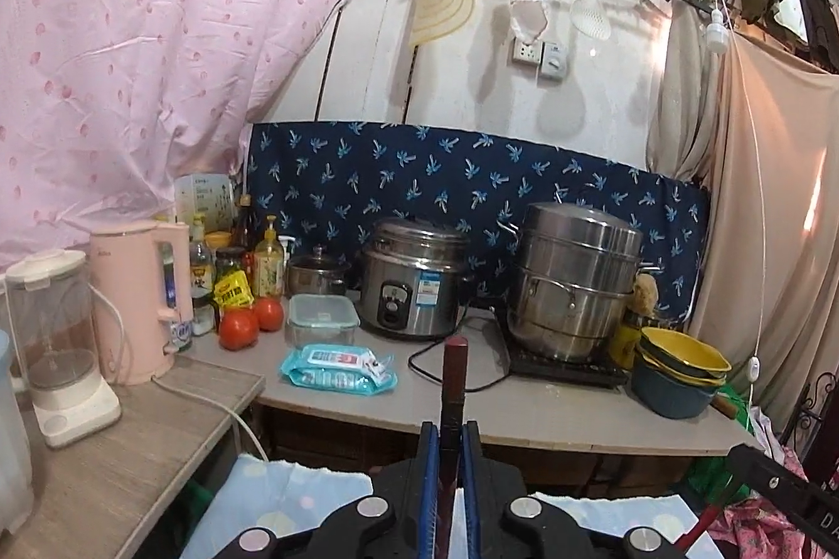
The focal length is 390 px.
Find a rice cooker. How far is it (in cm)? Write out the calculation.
Pixel: (415, 262)
Edges: (410, 338), (419, 221)
Size in the image = sqrt((419 - 410)**2 + (338 - 221)**2) = 117 px
Physical size ~ 26.3 cm
Distance = focal length * physical size / size in the image = 390 * 26.3 / 117 = 87.7 cm
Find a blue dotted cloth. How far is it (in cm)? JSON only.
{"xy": [285, 497], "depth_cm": 40.8}
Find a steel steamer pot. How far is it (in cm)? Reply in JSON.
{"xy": [578, 256], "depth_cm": 73.5}
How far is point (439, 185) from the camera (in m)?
1.03
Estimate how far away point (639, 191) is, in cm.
102.1
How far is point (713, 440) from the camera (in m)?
0.67
